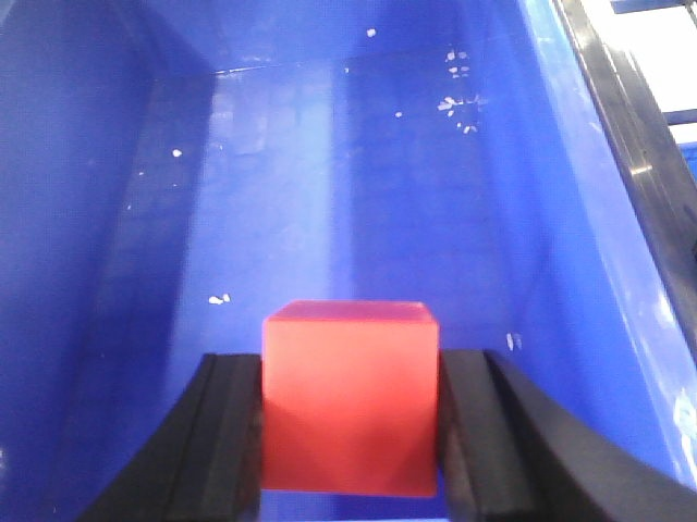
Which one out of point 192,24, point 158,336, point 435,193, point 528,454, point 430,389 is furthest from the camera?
point 192,24

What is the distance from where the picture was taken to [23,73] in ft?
1.188

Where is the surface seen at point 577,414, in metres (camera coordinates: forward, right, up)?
(0.257, 0.106, -0.081)

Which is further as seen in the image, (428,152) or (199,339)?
(428,152)

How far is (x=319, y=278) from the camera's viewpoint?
408mm

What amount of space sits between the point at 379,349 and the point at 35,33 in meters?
0.392

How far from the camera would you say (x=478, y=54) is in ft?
1.488

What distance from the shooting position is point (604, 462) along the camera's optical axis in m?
0.072

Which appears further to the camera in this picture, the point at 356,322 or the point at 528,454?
the point at 356,322

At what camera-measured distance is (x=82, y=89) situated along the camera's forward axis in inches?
16.90

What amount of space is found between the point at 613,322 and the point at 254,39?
44.7 cm

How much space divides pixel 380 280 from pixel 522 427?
1.034 feet

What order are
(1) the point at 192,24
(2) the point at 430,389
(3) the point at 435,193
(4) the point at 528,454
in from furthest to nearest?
(1) the point at 192,24 > (3) the point at 435,193 > (2) the point at 430,389 > (4) the point at 528,454

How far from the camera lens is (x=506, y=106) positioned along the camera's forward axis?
35.4 cm

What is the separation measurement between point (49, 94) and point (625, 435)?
0.404m

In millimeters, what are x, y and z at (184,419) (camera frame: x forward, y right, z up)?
(91, -28, -30)

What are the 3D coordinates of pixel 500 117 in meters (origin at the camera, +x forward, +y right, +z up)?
(0.380, 0.105, 0.087)

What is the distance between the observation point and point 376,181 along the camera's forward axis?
457 mm

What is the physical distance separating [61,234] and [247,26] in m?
0.266

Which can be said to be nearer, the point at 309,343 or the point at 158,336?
the point at 309,343

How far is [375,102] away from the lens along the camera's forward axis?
512 mm

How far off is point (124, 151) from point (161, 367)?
0.208 meters

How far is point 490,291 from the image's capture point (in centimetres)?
38.4
